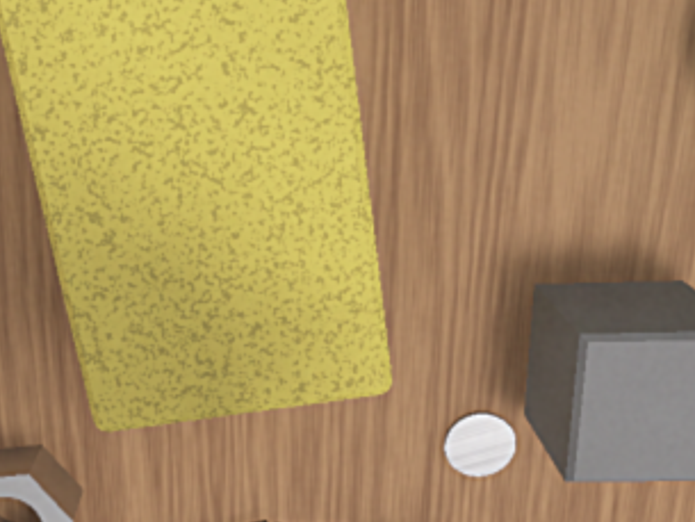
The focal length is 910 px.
Query: Given the coin at (479, 443) and the sponge at (201, 160), return the one closer to the camera.
Result: The sponge.
Query: The cube at (634, 381) and point (247, 452): which is further from the camera?
Result: Point (247, 452).
Query: Between the sponge at (201, 160) and the coin at (479, 443), how far is it, in centimeters?
Result: About 11.9 cm.
Query: Which is at less depth: point (265, 333) or point (475, 493)?
Result: Point (265, 333).
Query: I need to know if point (290, 498) is closer than 10 cm to the camera.
Result: Nope.
